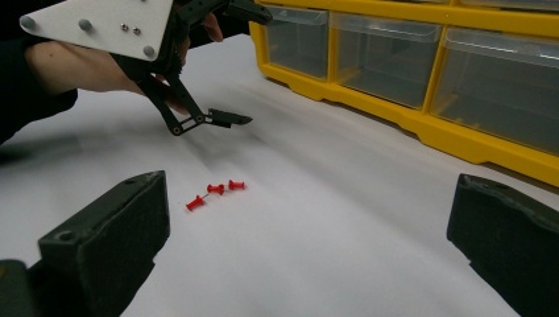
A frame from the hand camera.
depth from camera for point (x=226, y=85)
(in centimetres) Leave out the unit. 44.1
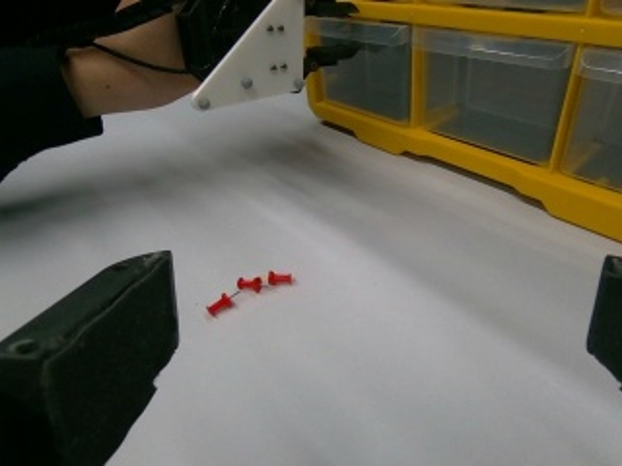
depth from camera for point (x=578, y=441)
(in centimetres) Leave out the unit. 15.8
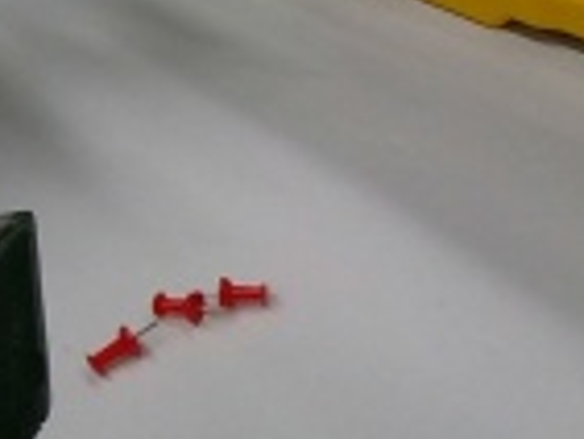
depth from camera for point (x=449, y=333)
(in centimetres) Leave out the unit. 23.9
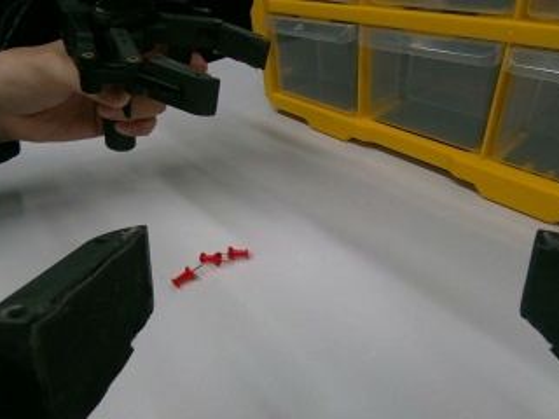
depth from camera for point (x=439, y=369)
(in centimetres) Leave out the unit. 17.6
